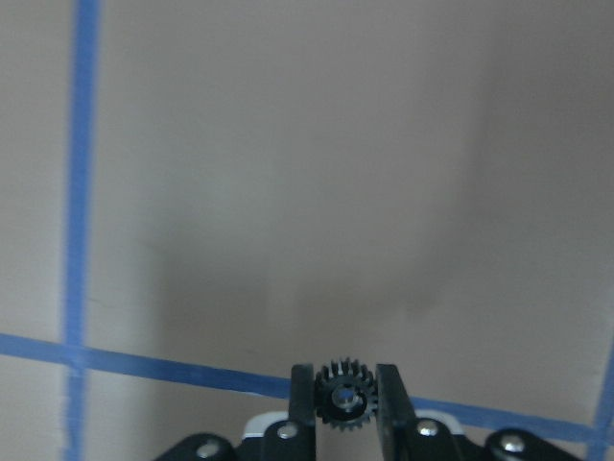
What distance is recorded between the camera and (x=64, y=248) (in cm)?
19.5

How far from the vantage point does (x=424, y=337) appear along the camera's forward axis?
0.656 ft

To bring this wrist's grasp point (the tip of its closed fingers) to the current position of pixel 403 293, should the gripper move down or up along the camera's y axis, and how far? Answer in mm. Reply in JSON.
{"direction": "up", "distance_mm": 30}

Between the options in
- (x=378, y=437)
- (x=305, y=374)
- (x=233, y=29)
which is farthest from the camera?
(x=233, y=29)

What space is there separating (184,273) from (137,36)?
0.330 ft

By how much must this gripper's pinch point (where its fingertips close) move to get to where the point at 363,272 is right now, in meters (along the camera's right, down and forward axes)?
(0.011, -0.040, 0.036)

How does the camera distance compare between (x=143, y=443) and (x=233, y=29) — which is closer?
(x=233, y=29)

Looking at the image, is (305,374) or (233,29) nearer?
(305,374)

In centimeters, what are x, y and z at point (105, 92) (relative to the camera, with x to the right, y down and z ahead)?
(-8.5, -5.8, 18.5)

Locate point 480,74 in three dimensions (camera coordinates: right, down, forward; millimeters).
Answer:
(70, -65, 183)

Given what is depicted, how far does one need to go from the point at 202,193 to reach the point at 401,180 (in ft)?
0.280

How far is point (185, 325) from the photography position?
0.656 feet

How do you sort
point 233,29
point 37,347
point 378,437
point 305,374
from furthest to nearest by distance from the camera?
point 37,347 > point 233,29 > point 305,374 > point 378,437

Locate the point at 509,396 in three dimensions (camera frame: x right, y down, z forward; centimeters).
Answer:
(9.2, 7.5, 20.4)

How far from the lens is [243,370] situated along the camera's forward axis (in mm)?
203

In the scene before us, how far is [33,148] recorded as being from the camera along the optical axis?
0.619 feet

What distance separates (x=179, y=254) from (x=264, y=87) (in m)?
0.080

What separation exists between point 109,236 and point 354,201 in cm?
10.8

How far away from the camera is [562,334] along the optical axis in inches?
7.85

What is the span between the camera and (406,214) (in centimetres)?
19.2

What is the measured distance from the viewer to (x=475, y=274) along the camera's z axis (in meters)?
0.196

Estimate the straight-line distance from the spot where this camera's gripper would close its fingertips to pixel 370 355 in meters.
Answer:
0.044

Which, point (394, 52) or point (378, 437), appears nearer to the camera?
point (378, 437)

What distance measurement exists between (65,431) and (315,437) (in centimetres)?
15.7

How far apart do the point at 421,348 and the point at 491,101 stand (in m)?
0.111

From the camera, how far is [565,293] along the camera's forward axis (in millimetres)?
197

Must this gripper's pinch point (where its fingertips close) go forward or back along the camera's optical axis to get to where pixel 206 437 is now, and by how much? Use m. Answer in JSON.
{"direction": "back", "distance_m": 0.052}
